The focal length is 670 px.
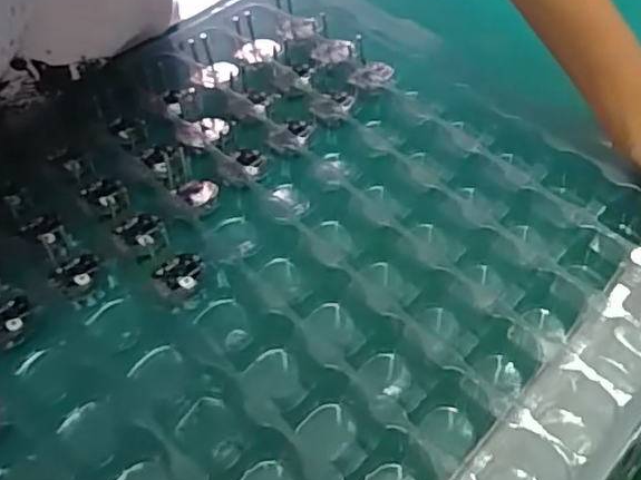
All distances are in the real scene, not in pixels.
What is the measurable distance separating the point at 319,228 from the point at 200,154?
0.078 m

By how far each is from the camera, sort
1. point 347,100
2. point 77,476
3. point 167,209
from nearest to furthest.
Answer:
1. point 77,476
2. point 167,209
3. point 347,100

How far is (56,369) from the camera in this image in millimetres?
280

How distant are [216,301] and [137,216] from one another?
62mm

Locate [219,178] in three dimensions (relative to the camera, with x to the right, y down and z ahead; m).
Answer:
(-0.050, -0.031, 0.335)

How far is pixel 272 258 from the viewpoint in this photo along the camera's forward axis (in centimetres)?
30.6

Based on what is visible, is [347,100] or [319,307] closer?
[319,307]

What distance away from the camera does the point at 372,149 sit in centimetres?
34.4

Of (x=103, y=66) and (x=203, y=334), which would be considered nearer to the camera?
(x=203, y=334)

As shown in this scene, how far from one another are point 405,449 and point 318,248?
97 mm

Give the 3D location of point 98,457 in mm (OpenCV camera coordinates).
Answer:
(-80, 79, 259)

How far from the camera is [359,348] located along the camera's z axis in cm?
28.0

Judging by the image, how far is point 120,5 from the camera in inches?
11.28

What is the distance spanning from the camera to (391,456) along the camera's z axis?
25.5cm

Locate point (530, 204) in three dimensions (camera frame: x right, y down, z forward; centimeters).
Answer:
(10.2, -1.7, 31.7)

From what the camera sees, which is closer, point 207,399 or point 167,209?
point 207,399

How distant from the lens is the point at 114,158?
34.3cm

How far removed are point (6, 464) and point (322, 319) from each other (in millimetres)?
128

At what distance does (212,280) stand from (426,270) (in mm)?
95

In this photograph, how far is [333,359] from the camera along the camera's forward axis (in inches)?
10.97

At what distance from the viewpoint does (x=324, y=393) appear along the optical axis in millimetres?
271

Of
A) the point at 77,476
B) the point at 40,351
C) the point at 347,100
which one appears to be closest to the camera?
the point at 77,476

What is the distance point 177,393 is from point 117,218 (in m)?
0.094
